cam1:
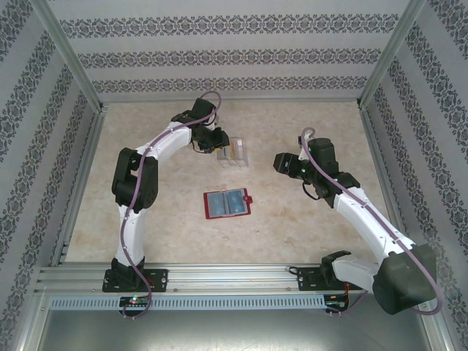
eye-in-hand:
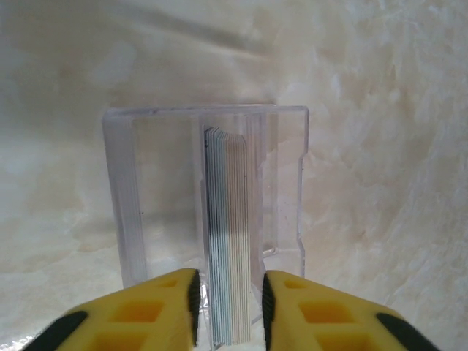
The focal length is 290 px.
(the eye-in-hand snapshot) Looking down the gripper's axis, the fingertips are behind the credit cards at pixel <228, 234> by 1.6 centimeters.
